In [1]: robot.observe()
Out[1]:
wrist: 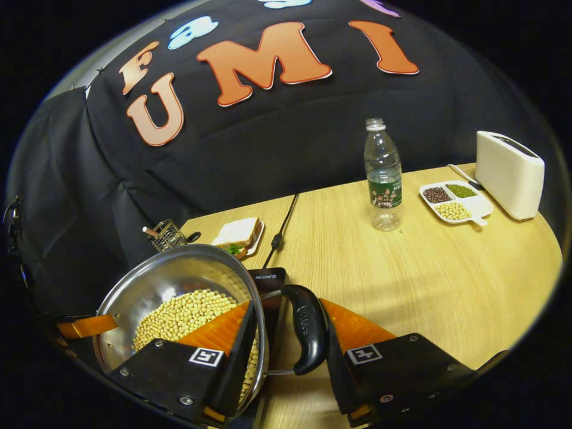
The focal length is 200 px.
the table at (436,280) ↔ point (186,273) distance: 35 cm
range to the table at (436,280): 20 cm
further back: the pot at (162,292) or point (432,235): Point (432,235)
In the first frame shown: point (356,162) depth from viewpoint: 55 cm
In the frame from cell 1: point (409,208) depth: 35 cm
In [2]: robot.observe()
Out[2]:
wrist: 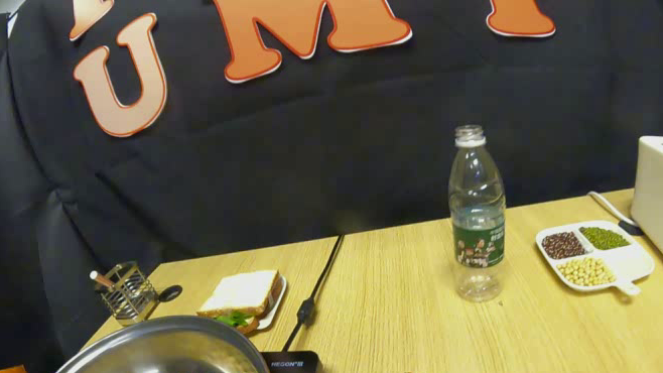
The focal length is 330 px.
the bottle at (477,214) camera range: 30 cm
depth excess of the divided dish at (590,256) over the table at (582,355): 11 cm
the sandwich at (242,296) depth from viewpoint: 38 cm
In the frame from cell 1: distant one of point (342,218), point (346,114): Point (346,114)
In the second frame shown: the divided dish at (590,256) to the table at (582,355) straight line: 17 cm
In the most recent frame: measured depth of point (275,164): 63 cm
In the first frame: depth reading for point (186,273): 22 cm
